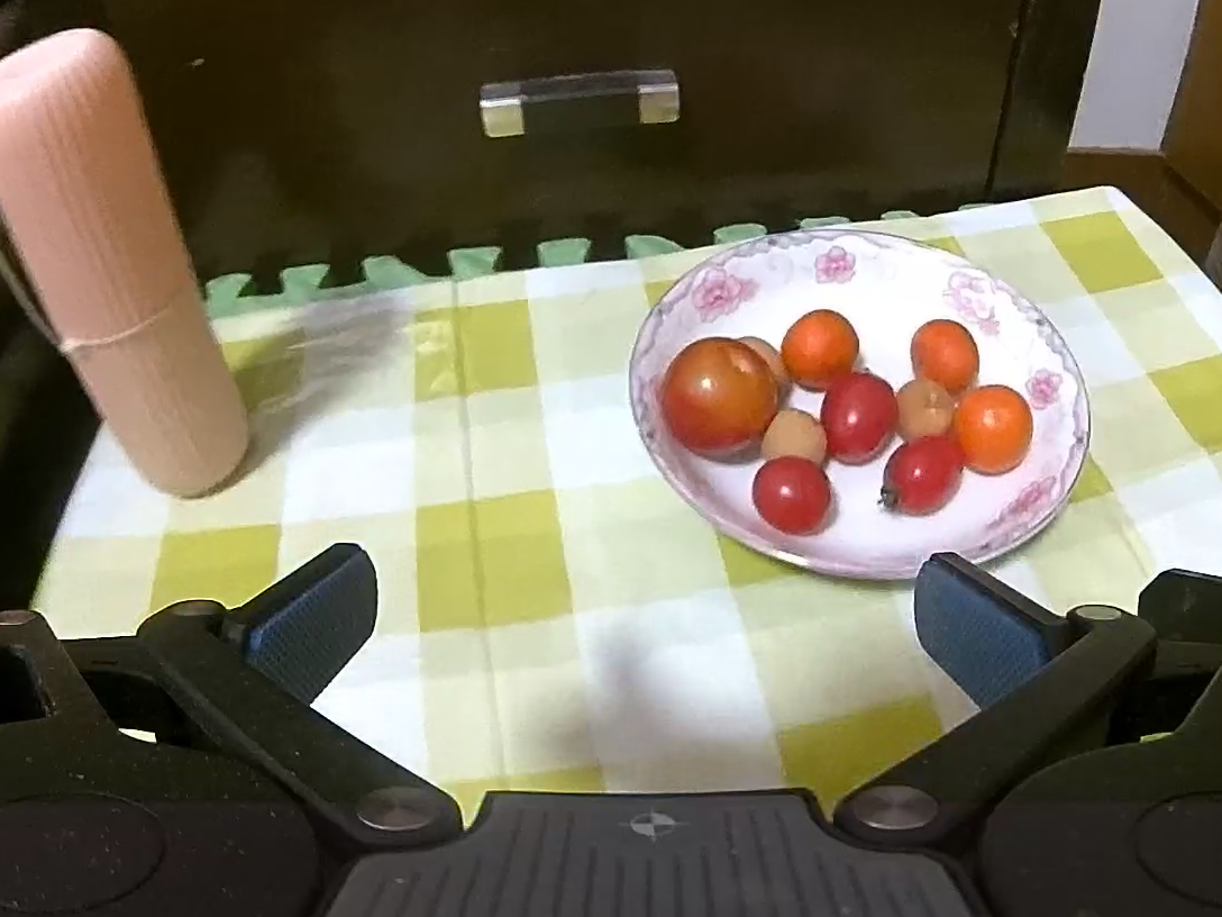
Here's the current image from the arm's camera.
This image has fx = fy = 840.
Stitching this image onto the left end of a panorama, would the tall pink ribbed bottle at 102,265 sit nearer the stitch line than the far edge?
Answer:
No
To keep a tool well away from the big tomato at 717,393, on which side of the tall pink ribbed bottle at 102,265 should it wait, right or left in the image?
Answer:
Left
